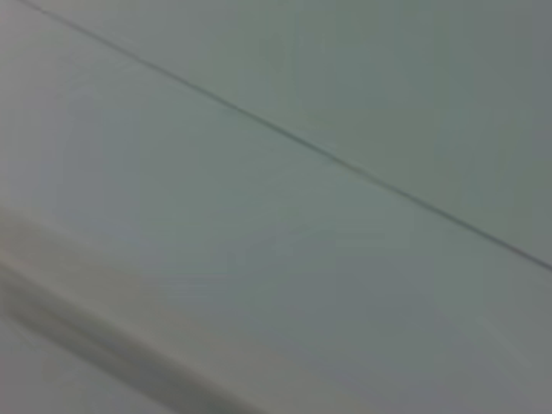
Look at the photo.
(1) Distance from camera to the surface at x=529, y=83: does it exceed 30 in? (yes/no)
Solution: No
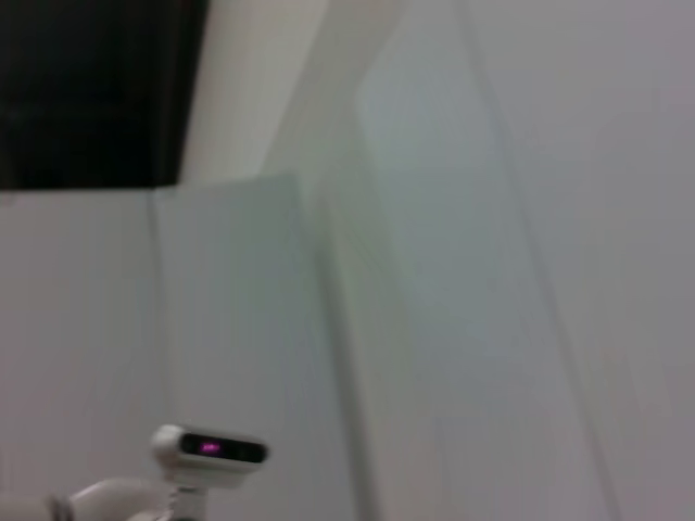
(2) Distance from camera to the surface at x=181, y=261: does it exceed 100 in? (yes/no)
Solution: No
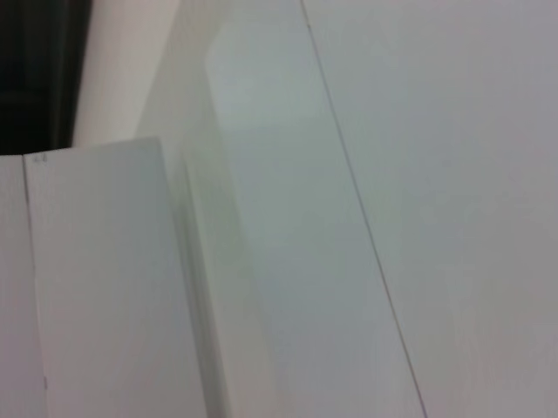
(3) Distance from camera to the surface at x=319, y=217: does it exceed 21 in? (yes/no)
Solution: Yes
